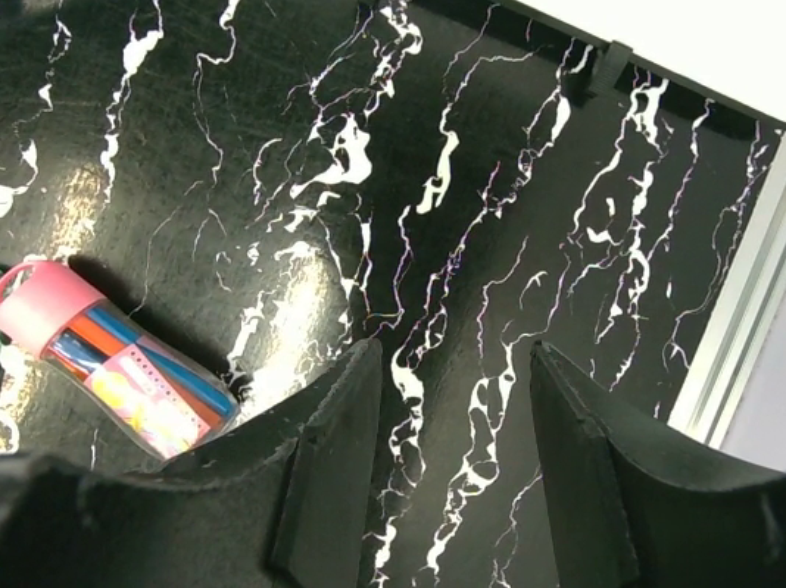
The whiteboard at (763,12) would fall on which page of a book spread, left or right, if the image is printed as-is?
(A) left (B) right
(B)
In the camera's view, shifting the gripper which way, left or right, would widen the sideways gap to the pink cap at (52,296)?
(A) left (B) right
(B)
If the pink cap at (52,296) slid a bit rightward in the camera's view, would the room between it and the gripper become larger or smaller?
(A) larger (B) smaller
(B)
